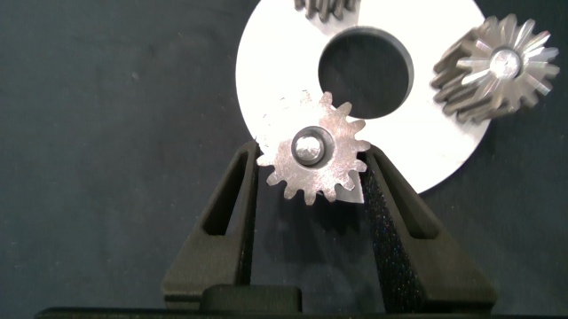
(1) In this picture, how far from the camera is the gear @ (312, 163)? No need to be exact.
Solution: 111 millimetres
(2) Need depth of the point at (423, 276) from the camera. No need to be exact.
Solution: 68 millimetres
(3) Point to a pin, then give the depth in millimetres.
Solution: (309, 145), 110 millimetres
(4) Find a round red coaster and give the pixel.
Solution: No round red coaster visible
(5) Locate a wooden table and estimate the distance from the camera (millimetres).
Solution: Not in this picture
